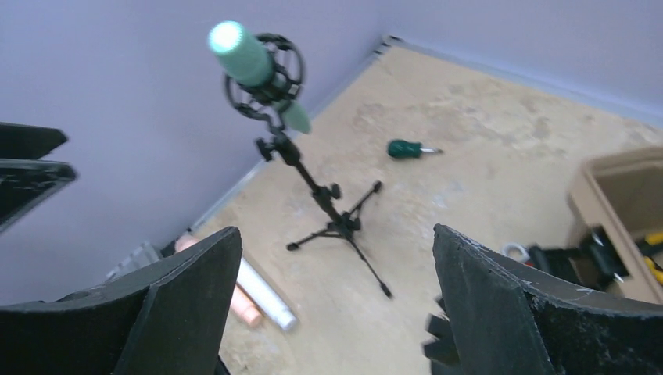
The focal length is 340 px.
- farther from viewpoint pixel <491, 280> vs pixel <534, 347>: Pixel <491, 280>
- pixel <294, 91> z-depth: 37.8 cm
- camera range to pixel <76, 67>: 49.0 cm
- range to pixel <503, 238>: 48.8 cm
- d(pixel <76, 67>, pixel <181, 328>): 57.0 cm
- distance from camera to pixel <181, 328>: 8.7 cm
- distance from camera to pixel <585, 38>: 51.2 cm
